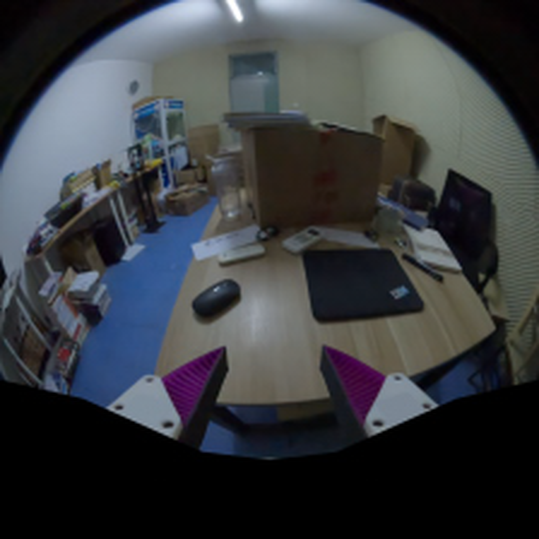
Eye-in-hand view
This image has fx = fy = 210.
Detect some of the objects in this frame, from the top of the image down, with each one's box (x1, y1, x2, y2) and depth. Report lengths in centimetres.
- large cardboard box: [373, 116, 416, 185]; 161.2 cm
- large cardboard box: [188, 125, 219, 166]; 272.3 cm
- large cardboard box: [241, 128, 383, 226]; 54.2 cm
- clear glass jar: [212, 156, 241, 221]; 59.6 cm
- large cardboard box: [173, 166, 205, 185]; 293.0 cm
- large cardboard box: [166, 188, 209, 217]; 249.4 cm
- open notebook: [404, 226, 462, 272]; 51.6 cm
- white paper sheet: [192, 226, 260, 260]; 56.9 cm
- white paper sheet: [310, 226, 380, 248]; 60.2 cm
- white remote control: [282, 229, 322, 255]; 54.2 cm
- white remote control: [219, 243, 265, 265]; 51.9 cm
- black mouse pad: [303, 250, 424, 320]; 42.5 cm
- black computer mouse: [192, 279, 241, 318]; 39.1 cm

